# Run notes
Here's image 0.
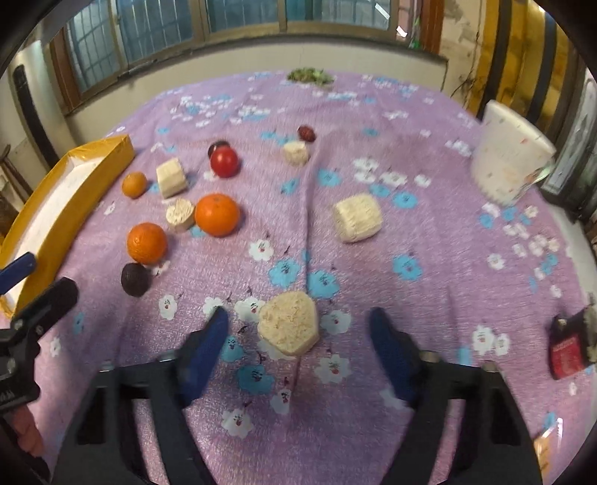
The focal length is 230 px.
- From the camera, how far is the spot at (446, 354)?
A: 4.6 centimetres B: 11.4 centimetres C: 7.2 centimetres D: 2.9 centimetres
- B
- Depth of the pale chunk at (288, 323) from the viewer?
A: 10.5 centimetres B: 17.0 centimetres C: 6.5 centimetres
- A
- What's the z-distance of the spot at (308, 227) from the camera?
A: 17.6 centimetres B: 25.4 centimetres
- A
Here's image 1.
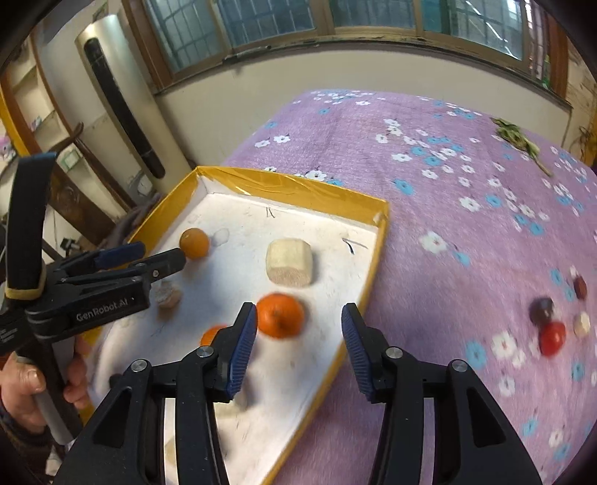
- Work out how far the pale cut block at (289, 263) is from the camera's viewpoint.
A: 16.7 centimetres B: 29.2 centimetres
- A
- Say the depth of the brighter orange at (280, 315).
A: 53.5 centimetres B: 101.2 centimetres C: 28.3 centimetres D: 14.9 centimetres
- D
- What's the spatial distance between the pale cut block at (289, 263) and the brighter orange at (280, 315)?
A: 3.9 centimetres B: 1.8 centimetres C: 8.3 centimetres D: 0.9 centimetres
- A
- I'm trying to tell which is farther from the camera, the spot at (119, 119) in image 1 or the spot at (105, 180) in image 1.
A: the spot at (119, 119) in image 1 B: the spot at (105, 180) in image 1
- A
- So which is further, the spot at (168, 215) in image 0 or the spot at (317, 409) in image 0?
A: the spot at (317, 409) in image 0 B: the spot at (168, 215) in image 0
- B
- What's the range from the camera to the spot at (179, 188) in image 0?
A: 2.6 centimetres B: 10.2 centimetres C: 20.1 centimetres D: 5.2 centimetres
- C
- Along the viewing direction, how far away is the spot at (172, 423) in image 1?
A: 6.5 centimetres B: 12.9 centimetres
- B
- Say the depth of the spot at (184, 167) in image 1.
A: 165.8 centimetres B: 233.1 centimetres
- A
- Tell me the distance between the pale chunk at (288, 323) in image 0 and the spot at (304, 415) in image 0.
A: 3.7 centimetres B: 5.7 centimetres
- B
